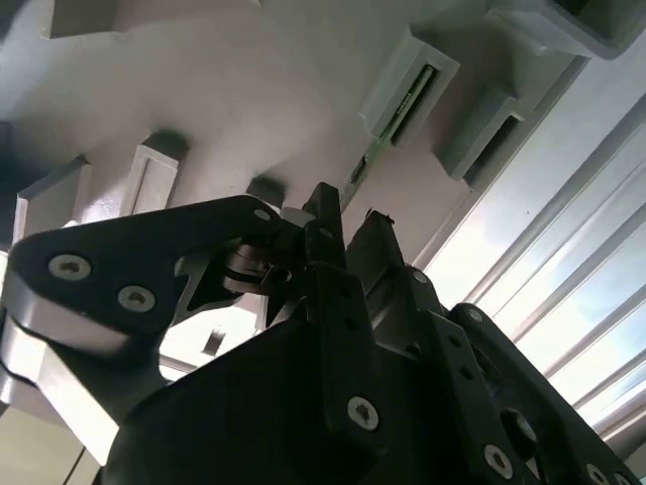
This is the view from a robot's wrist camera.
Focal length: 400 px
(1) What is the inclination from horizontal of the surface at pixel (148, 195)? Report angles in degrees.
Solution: 4
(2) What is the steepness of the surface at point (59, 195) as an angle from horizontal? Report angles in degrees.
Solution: 88
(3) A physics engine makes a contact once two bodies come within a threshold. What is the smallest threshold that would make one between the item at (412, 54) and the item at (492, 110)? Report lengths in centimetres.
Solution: 2
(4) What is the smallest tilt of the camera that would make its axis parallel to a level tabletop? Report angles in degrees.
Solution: 58
